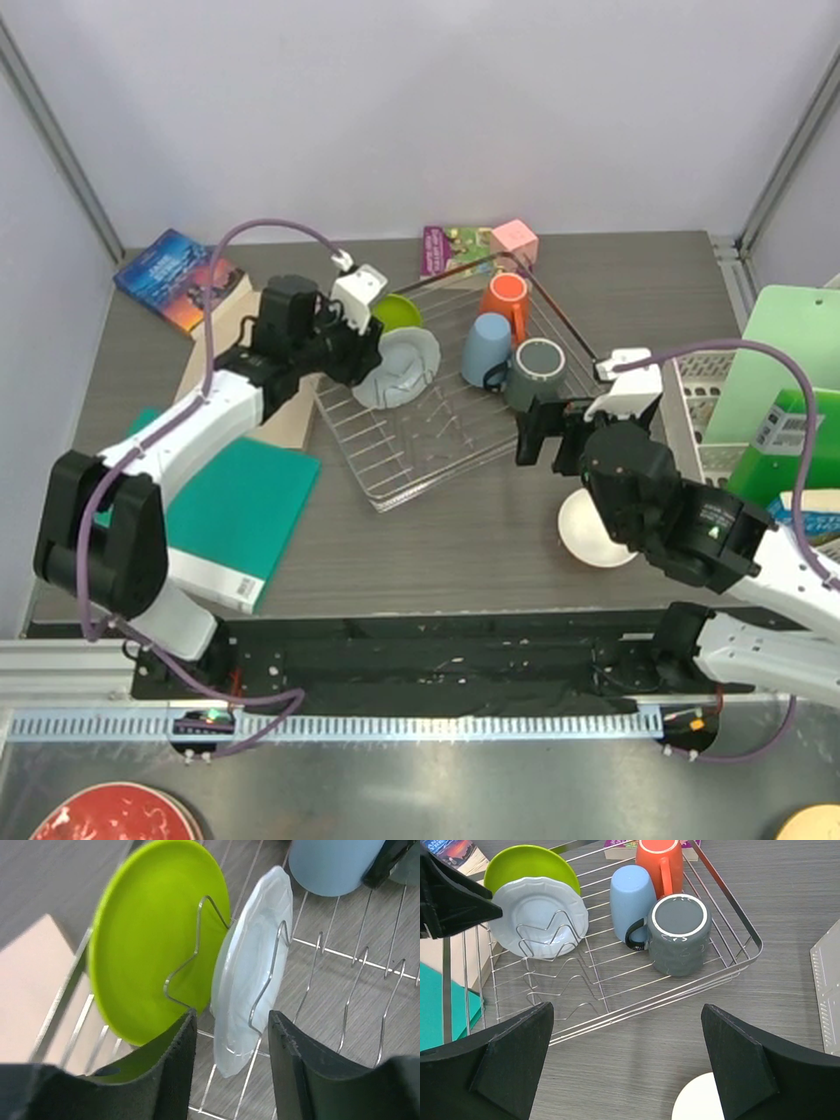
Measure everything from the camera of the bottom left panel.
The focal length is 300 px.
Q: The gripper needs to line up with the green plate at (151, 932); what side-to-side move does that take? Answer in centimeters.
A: 5.7 cm to the left.
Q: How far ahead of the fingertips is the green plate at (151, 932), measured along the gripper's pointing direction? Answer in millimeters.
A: 69 mm.
